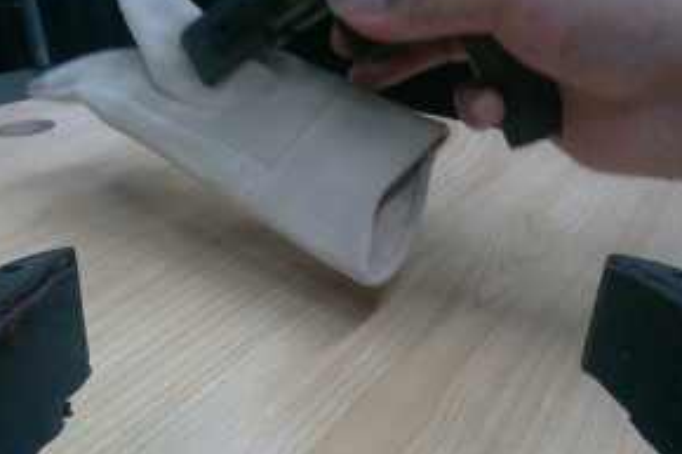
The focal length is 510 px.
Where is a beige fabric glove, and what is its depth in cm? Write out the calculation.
Location: (302, 147)
Edge pixels: (211, 183), (284, 55)
Span in pixels = sqrt((284 - 211)^2 + (183 - 55)^2) = 147 px
Physical span ≈ 6.5 cm
Distance from the camera = focal length * physical span / span in pixels = 510 * 6.5 / 147 = 22.6 cm
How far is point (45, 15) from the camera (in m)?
1.228
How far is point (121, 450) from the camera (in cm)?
15.6
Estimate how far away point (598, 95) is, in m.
0.153
